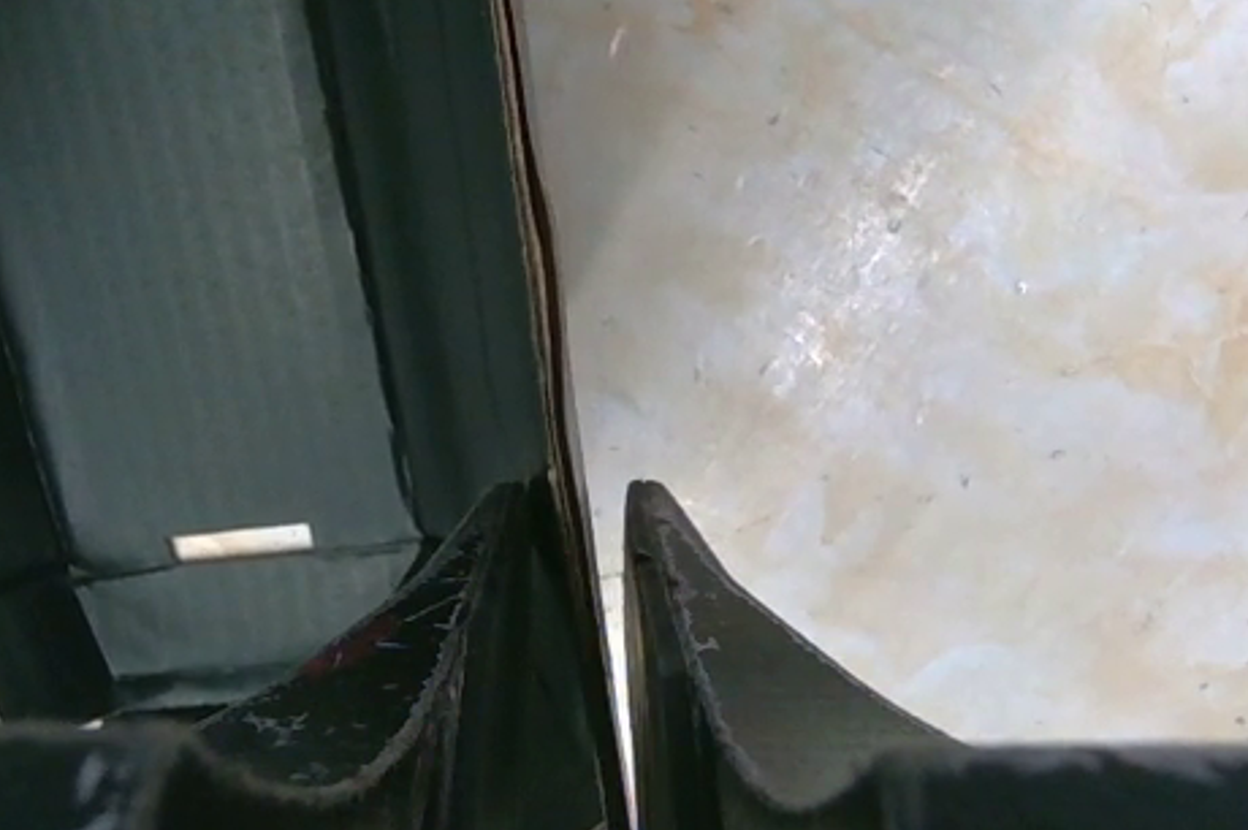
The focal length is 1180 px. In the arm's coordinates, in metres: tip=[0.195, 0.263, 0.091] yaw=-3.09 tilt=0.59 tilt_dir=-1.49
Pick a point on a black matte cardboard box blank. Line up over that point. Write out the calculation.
Black matte cardboard box blank: pixel (139, 23)
Going straight down, the gripper lands at: (594, 336)
Gap right in the image ≈ -0.079 m
Gap up in the image ≈ 0.058 m
Image right, in the arm's axes = (cos(yaw), sin(yaw)) = (cos(-3.09), sin(-3.09)) = (-0.999, -0.052)
Image up, in the arm's axes = (-sin(yaw), cos(yaw)) = (0.052, -0.999)
Move = gap right * image right + gap up * image up = -0.079 * (-0.999, -0.052) + 0.058 * (0.052, -0.999) = (0.082, -0.054) m
Target = tip + move = (0.195, 0.263) + (0.082, -0.054) = (0.277, 0.209) m
Length of the move = sqrt(0.082^2 + (-0.054)^2) = 0.098 m
Lined up before moving (within 0.02 m)? 0.098 >= 0.02, so no
